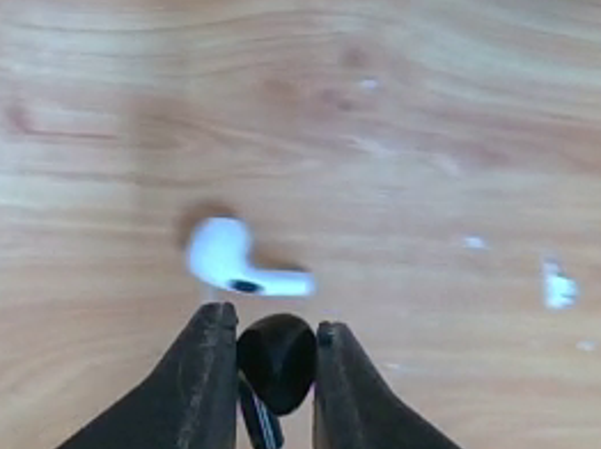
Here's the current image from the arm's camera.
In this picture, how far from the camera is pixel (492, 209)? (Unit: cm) 22.9
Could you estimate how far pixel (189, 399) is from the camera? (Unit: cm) 10.3
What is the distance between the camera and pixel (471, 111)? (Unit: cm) 21.8
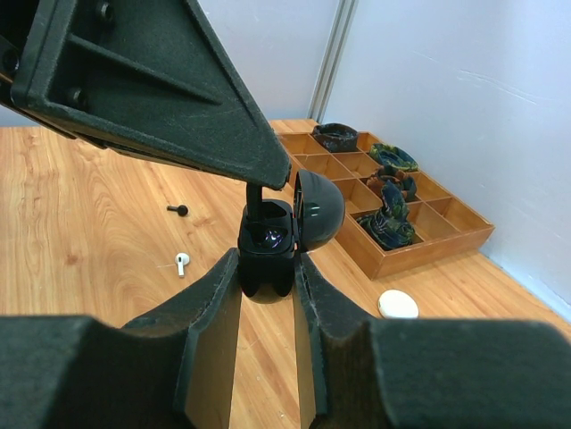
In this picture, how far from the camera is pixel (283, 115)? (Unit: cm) 90.0
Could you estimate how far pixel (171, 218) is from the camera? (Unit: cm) 48.9
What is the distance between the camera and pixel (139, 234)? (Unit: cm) 45.2
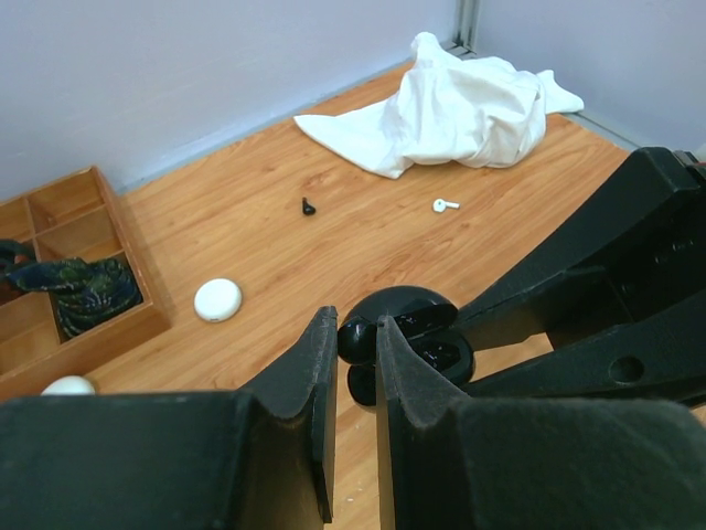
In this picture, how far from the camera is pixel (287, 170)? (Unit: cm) 59.7
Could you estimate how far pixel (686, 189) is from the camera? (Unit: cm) 12.7
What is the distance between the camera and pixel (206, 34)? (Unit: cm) 55.3
